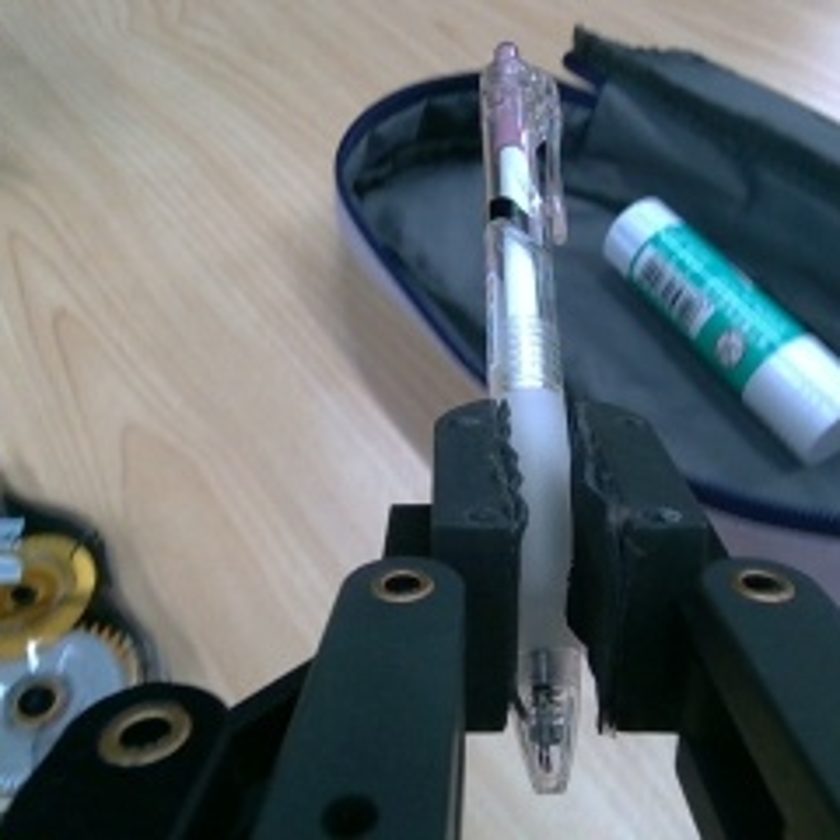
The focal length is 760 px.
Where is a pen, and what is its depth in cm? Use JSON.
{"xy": [519, 92], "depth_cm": 16.4}
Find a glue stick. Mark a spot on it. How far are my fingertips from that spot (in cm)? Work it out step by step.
Where the fingertips would meet: pixel (534, 464), depth ≈ 11.2 cm
Glue stick: pixel (813, 400), depth ≈ 20.0 cm
Ahead = object depth - fingertip depth = 20.0 - 11.2 = 8.8 cm
Right of the fingertips ≈ 8.0 cm
Down from the fingertips ≈ -1.1 cm
Straight-line distance = sqrt(ahead^2 + right^2 + down^2) = sqrt(8.8^2 + 8.0^2 + (-1.1)^2) = 11.9 cm
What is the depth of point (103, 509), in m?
0.205
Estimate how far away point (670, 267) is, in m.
0.231
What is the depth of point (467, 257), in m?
0.250
